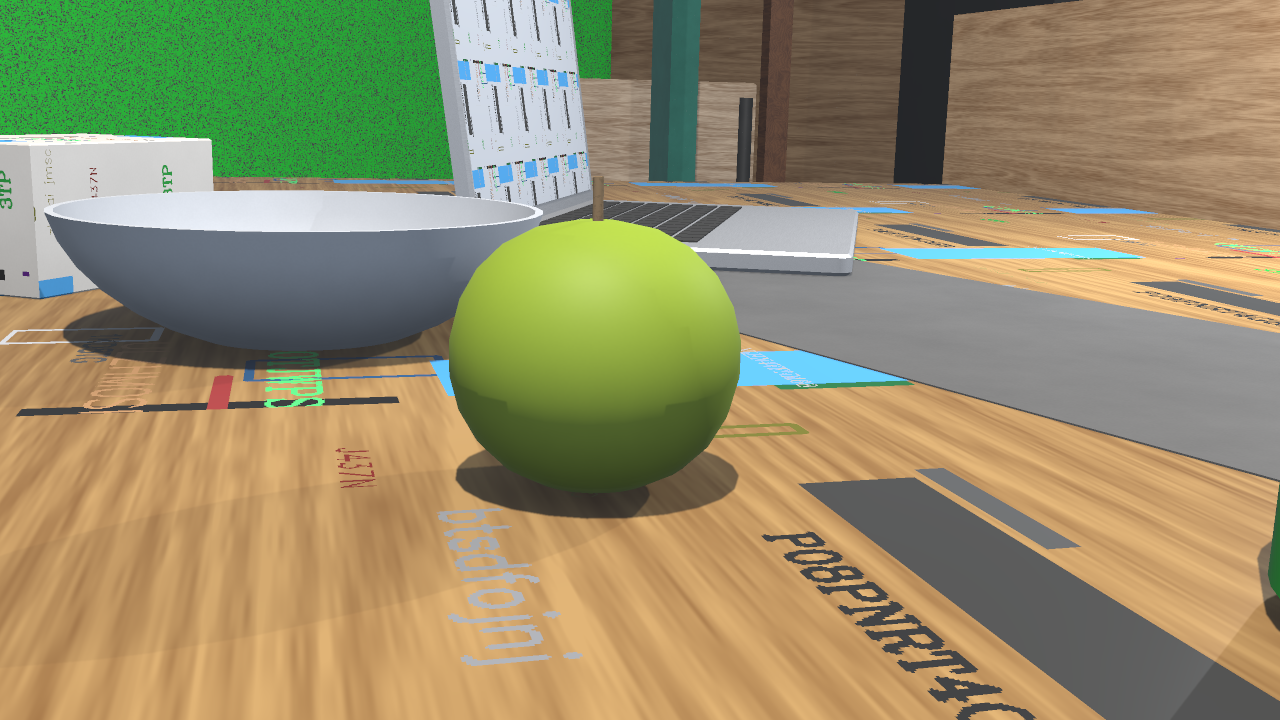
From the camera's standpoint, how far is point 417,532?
271 mm

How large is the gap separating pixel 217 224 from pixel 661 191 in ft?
2.670

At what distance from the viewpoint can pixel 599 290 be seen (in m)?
0.272

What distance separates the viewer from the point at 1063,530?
11.17 inches

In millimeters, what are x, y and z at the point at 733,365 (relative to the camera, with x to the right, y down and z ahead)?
(21, 1, 291)

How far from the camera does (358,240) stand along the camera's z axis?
409mm

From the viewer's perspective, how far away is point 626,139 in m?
2.613

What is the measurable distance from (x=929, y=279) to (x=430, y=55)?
106.56 inches

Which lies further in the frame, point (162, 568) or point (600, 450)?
point (600, 450)

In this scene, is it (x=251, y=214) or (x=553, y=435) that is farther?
(x=251, y=214)

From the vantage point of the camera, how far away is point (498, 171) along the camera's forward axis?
2.553 ft

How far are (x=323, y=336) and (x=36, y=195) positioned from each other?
191 millimetres

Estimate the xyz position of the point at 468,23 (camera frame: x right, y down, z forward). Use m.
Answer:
(-0.099, -0.194, 0.742)

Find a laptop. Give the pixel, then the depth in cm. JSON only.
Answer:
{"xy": [545, 147], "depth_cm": 89.3}

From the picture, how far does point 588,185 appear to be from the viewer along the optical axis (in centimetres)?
101.7

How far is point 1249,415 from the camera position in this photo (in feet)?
1.298

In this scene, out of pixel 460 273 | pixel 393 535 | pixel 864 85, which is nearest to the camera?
pixel 393 535

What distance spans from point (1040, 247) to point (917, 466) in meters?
0.591
